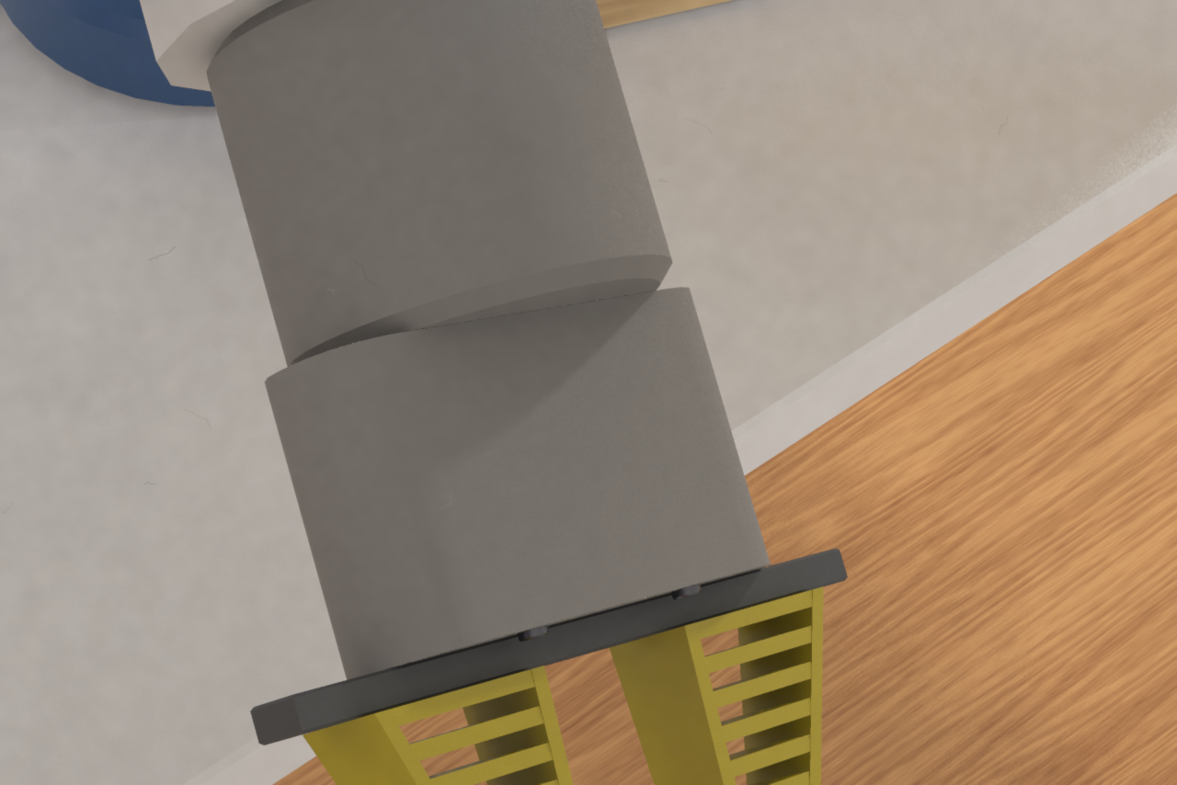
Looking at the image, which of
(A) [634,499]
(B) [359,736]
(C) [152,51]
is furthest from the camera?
(C) [152,51]

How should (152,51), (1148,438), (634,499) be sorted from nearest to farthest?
(634,499)
(152,51)
(1148,438)

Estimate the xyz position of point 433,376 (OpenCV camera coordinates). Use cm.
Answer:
(-2.4, -0.2, 42.0)

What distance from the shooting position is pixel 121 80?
0.796 m

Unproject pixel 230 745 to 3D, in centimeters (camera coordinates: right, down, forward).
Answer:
(-9.1, 9.0, 69.1)

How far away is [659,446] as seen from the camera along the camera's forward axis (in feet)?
1.466

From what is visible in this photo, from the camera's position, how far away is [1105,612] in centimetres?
156.2

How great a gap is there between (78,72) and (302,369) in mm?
409

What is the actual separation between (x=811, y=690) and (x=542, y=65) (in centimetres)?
11.7

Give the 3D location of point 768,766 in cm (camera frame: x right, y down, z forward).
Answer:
(3.1, 6.4, 46.7)

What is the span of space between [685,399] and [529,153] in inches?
2.19

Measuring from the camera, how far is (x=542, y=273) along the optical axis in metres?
0.419

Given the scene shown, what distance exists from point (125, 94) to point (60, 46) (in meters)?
0.023

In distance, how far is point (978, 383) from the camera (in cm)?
164.6

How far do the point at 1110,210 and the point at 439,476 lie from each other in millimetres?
450

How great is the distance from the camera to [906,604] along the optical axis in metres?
1.556

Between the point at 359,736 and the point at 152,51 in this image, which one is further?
the point at 152,51

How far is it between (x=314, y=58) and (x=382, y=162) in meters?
0.020

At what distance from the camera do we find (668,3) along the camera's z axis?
2.726 feet

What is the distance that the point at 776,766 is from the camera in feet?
1.527

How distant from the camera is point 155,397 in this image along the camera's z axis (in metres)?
0.748

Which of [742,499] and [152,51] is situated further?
[152,51]
